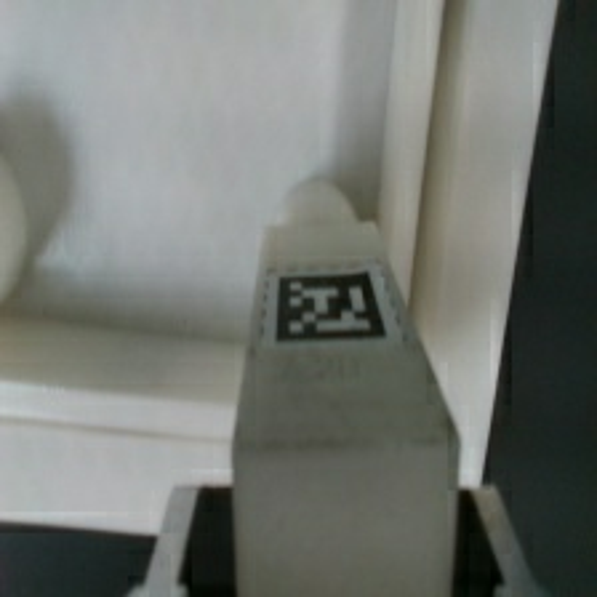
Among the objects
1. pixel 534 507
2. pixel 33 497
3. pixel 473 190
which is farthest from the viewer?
pixel 534 507

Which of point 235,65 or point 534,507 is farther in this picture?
point 534,507

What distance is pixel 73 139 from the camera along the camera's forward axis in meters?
0.133

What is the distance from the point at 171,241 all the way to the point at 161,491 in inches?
1.77

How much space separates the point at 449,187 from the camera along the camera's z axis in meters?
0.110

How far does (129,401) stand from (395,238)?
8.2 centimetres

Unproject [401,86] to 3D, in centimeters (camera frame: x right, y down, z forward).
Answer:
(2.8, -3.4, 12.1)

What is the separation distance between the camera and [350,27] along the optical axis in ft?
0.412

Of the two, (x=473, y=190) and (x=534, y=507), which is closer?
(x=473, y=190)

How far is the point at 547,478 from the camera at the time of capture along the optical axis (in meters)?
0.161

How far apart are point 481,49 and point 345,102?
0.041 m

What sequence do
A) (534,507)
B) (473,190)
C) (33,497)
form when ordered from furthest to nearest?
(534,507) > (33,497) > (473,190)

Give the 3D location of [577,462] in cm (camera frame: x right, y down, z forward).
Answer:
(10.3, 3.6, 15.9)

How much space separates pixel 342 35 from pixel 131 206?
0.074m

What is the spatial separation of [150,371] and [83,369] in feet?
0.065

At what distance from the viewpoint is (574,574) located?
170mm

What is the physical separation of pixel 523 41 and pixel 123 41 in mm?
110

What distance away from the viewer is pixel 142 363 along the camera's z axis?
0.436 ft

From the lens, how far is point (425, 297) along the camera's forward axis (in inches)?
4.60

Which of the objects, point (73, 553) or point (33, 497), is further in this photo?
point (73, 553)

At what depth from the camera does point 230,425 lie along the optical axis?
12.4 cm

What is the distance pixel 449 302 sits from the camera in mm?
116

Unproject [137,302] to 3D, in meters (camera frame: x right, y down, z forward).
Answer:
(-0.056, 0.002, 0.143)
